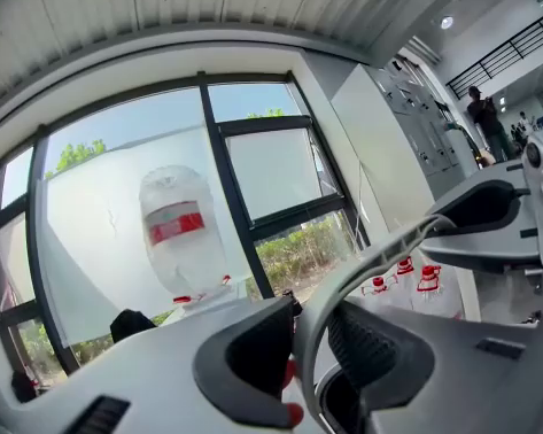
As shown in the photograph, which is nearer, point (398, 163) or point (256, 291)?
point (398, 163)

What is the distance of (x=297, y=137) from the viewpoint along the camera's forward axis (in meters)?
1.468

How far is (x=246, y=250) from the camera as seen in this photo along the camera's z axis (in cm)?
110.1

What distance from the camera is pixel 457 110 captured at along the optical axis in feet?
9.629

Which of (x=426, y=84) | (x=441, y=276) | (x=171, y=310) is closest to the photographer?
(x=441, y=276)

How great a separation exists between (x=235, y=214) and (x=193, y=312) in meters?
0.725

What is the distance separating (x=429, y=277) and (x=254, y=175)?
1287mm

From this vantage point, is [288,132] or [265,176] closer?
[265,176]

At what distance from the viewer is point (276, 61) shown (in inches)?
54.68

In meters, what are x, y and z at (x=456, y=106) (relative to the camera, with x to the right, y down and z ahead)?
(5.738, -3.655, 2.978)

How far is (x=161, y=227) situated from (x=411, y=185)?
1223 millimetres

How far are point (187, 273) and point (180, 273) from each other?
2.0cm

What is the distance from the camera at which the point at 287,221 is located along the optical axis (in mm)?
1237

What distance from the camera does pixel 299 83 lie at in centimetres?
149.4

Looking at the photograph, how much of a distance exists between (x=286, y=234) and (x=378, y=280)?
0.700 m

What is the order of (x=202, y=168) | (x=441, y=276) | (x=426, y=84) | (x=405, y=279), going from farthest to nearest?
1. (x=426, y=84)
2. (x=202, y=168)
3. (x=405, y=279)
4. (x=441, y=276)

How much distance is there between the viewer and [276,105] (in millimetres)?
1506

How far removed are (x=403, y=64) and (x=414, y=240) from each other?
21.244 feet

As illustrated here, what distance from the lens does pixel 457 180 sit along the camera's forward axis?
32.97 inches

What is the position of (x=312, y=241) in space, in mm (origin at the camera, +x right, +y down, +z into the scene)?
(319, 196, 1320)

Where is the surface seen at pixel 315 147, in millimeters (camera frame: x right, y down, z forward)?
(386, -644, 1487)

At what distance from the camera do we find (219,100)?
136.5 cm

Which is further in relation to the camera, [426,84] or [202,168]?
[426,84]
